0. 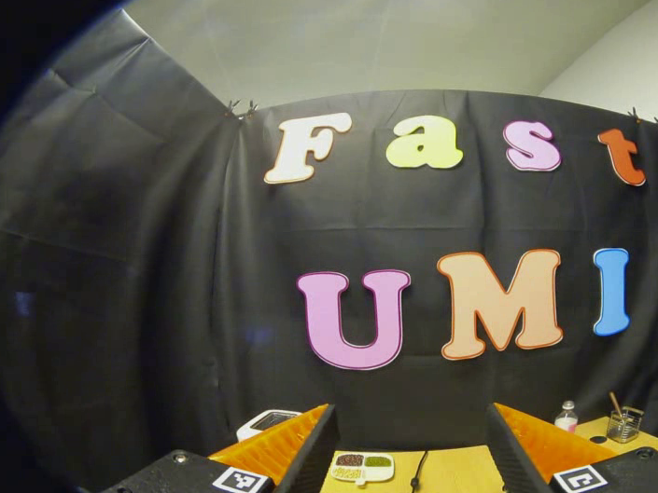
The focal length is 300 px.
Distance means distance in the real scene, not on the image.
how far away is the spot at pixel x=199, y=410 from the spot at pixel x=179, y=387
The Euclidean distance from the spot at pixel x=179, y=387 to the spot at pixel x=199, y=410 measures 10.9 centimeters.
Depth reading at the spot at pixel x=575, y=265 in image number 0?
Looking through the camera, the spot at pixel x=575, y=265 in image number 0 is about 57.8 centimeters away.
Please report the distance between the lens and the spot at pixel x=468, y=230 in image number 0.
Measured from the camera, the spot at pixel x=468, y=230 in image number 0 is 67.4 centimeters away.
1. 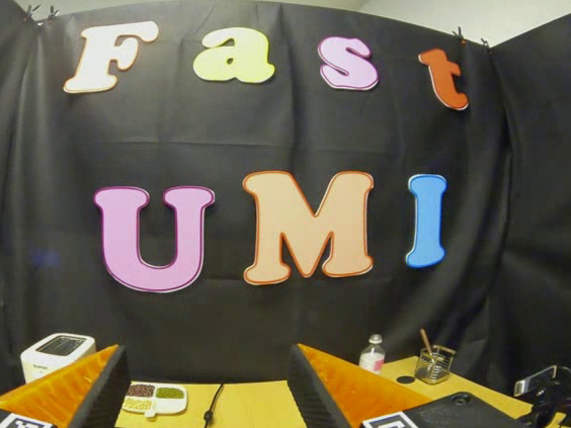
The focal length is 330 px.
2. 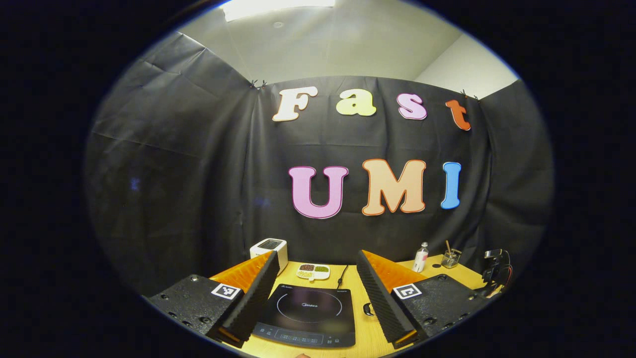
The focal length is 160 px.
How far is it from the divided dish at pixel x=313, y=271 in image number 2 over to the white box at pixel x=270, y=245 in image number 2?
Measured in 3D, the distance from the divided dish at pixel x=313, y=271 in image number 2 to the white box at pixel x=270, y=245 in image number 2 is 25.1 centimeters.
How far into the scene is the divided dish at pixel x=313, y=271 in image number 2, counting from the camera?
From the lens, the divided dish at pixel x=313, y=271 in image number 2 is about 64.3 centimeters away.
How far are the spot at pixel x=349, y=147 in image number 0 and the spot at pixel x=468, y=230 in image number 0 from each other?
The segment joining the spot at pixel x=349, y=147 in image number 0 and the spot at pixel x=468, y=230 in image number 0 has a length of 42.5 centimeters.
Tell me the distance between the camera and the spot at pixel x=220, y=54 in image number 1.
The distance between the lens and the spot at pixel x=220, y=54 in image number 1 is 74.5 centimeters.
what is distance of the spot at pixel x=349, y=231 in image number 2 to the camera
The z-distance from the camera to the spot at pixel x=349, y=231 in image number 2 is 73.0 centimeters.
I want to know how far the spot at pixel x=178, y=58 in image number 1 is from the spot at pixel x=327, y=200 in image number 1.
The vector from the spot at pixel x=178, y=58 in image number 1 to the spot at pixel x=327, y=200 in image number 1 has a length of 56.4 centimeters.
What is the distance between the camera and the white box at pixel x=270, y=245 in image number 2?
From the lens, the white box at pixel x=270, y=245 in image number 2 is about 63.2 centimeters away.
